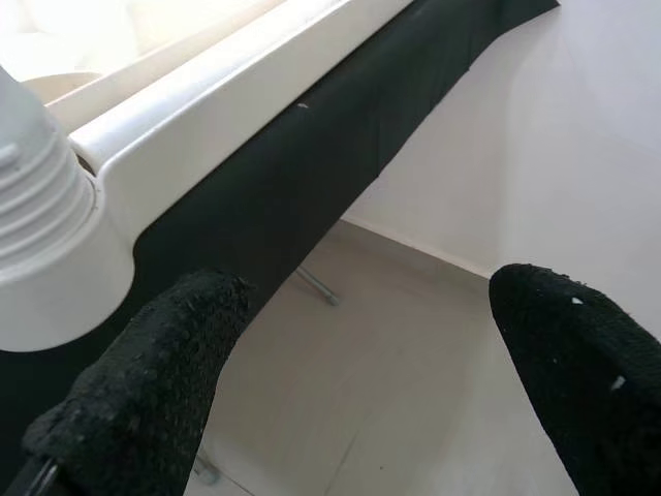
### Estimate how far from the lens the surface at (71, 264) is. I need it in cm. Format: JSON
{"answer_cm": 12.6}

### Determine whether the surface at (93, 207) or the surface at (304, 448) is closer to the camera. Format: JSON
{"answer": "surface at (93, 207)"}

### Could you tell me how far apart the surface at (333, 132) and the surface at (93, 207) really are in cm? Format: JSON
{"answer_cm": 16.2}

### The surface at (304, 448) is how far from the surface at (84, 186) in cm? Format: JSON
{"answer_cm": 81.4}

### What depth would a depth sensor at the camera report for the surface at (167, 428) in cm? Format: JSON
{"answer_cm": 6.4}

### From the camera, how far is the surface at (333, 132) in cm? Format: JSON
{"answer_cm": 26.2}

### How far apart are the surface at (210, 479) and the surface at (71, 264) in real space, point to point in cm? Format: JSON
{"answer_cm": 81.2}

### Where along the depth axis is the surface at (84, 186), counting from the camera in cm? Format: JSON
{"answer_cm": 12.7}

